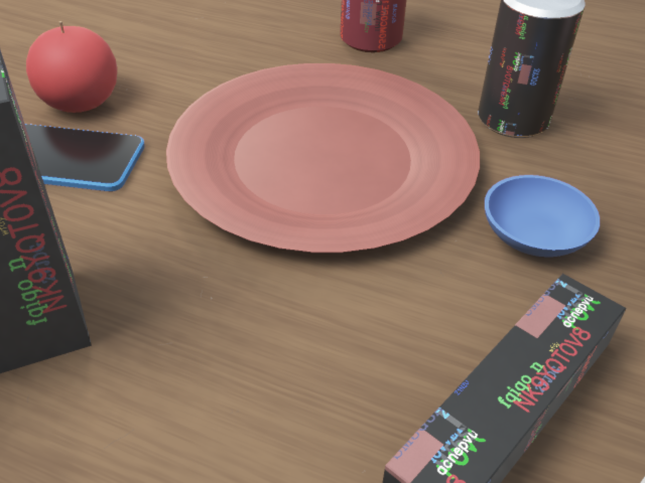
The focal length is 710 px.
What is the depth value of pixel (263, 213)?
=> about 54.8 centimeters
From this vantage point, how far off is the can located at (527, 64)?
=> about 58.9 centimeters
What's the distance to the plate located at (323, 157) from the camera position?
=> about 61.0 centimeters
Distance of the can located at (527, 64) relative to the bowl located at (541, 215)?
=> about 12.9 centimeters
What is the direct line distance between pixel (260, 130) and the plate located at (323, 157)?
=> about 6.9 centimeters
